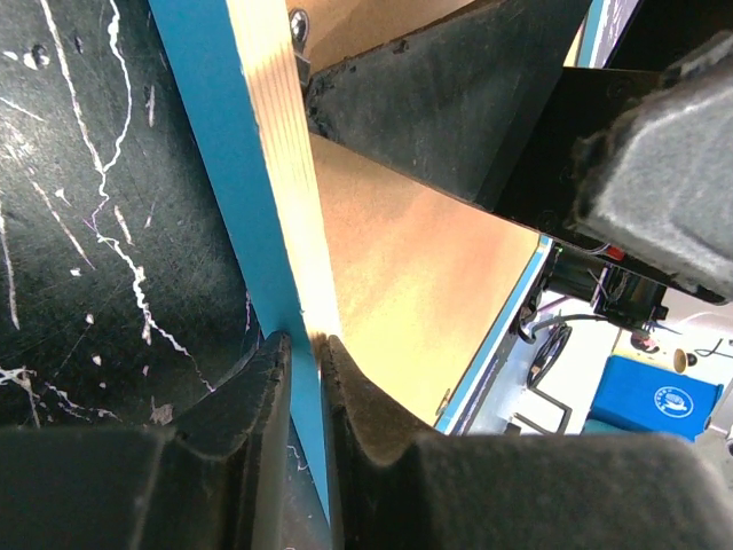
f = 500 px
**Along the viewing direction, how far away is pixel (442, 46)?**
12.6 cm

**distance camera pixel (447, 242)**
25.6 cm

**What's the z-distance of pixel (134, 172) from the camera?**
9.4 cm

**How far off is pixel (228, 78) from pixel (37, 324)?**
5.9 cm

